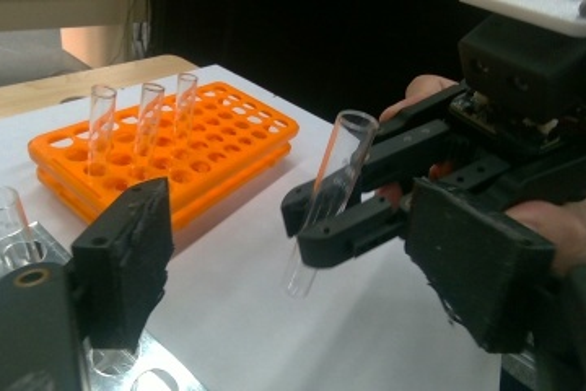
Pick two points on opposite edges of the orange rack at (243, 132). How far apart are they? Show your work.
True span ~ 24.5 cm
Opposite edges: (57, 196), (296, 126)
Span in the image = sqrt((296 - 57)**2 + (196 - 126)**2) = 249 px
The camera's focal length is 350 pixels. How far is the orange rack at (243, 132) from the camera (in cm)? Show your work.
Depth = focal length * true span / span in the image = 350 * 24.5 / 249 = 34.4 cm
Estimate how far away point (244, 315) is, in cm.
25.6
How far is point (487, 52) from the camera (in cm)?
13.9
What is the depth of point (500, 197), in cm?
13.6
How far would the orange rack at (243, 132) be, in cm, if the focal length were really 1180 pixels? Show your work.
Depth = focal length * true span / span in the image = 1180 * 24.5 / 249 = 116.1 cm
